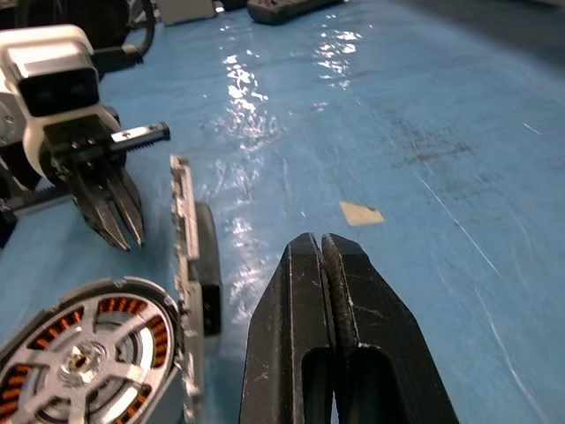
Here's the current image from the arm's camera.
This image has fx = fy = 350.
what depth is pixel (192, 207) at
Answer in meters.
0.136 meters
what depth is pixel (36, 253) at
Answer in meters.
0.274 meters
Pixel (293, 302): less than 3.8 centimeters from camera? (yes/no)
No
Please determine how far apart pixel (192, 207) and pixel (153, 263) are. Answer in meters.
0.130 meters
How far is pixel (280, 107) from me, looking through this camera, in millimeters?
406 millimeters
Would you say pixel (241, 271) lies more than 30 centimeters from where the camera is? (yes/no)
No
